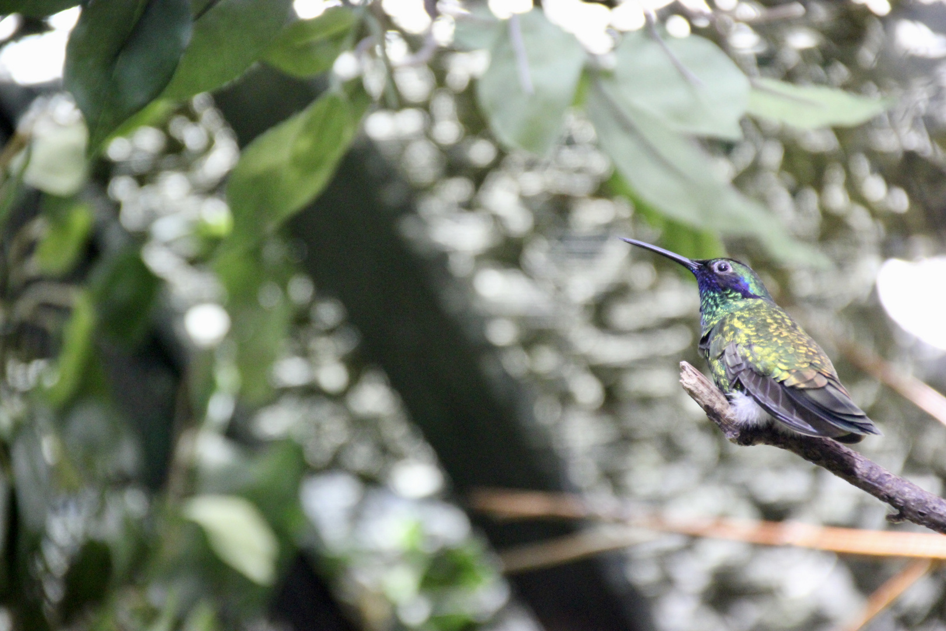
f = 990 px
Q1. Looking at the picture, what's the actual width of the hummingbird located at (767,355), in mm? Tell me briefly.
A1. Looks like 38 mm.

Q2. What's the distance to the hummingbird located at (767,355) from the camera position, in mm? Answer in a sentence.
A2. It's about 373 mm away.

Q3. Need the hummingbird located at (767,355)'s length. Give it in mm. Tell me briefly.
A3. Maybe 115 mm.

